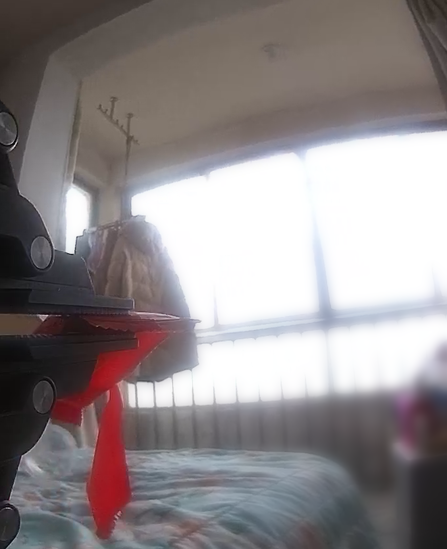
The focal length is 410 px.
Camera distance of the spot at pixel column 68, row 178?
Depth: 6.6 feet.
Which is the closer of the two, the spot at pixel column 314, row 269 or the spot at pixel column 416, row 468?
The spot at pixel column 416, row 468 sits closer.
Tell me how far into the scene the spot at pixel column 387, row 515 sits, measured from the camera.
Close to 4.9 feet.
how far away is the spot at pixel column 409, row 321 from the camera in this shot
About 7.4 feet from the camera.
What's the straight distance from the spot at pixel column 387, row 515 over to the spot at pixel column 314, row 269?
Around 5.4 feet, point to point.
